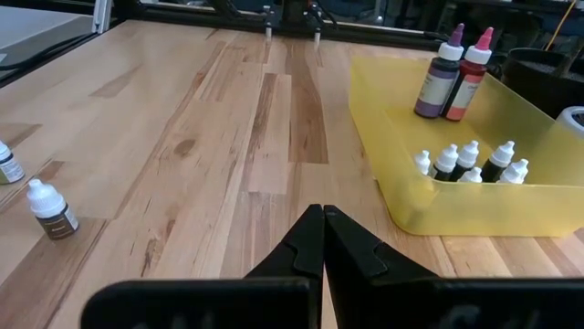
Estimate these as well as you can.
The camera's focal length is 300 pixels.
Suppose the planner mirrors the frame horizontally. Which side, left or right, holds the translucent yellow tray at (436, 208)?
Left.
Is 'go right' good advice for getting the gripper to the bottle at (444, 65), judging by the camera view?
Yes.
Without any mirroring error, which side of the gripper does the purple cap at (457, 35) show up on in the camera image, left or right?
Right.
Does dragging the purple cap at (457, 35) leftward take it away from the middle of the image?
No.
